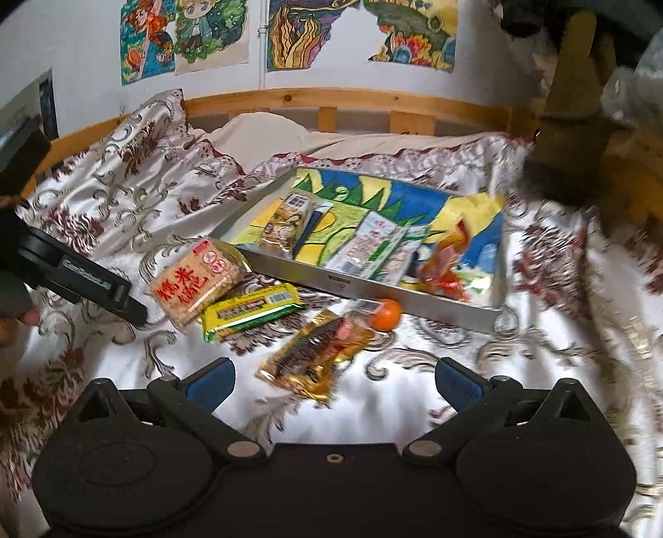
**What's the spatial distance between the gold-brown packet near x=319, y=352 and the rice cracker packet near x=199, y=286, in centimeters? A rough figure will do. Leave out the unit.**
16

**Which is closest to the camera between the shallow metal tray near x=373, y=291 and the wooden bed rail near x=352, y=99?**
shallow metal tray

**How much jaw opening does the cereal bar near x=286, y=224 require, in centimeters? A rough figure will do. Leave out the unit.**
5

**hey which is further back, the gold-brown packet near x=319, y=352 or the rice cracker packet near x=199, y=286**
rice cracker packet

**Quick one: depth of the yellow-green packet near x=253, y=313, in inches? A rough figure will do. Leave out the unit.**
12

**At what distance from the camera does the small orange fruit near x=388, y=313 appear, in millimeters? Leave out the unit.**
290

